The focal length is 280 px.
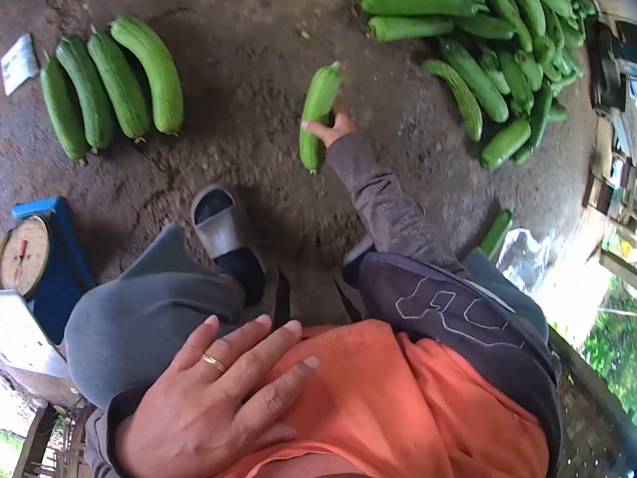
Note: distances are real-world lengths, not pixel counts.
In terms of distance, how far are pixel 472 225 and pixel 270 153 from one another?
2.120 feet

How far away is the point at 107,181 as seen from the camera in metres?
0.435

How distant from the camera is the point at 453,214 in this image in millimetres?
733

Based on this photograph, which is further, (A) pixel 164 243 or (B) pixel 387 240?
(B) pixel 387 240

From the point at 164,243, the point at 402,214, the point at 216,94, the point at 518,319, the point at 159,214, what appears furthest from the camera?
the point at 159,214

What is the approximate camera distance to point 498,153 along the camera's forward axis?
0.617 meters

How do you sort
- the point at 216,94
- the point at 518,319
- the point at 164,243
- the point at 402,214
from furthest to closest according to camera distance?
the point at 216,94, the point at 402,214, the point at 164,243, the point at 518,319

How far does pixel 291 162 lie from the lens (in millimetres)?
539

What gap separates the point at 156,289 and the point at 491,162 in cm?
77.6

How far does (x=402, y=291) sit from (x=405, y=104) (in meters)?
0.419

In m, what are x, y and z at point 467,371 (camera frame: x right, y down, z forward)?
(0.121, 0.102, 0.182)

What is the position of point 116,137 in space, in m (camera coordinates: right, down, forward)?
(-0.358, -0.186, 0.387)

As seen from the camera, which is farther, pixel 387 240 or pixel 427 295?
pixel 387 240

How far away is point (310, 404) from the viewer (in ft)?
0.629

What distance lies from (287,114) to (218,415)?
491 mm

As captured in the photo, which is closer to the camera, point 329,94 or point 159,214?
point 329,94

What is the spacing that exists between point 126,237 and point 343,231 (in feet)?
1.626

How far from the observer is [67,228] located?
440mm

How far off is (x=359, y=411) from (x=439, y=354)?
0.085 m

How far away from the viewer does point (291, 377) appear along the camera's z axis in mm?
156

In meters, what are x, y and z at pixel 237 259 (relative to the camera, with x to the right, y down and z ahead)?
(-0.154, 0.039, 0.523)

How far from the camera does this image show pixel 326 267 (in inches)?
26.97

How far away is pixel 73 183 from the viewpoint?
1.337 ft
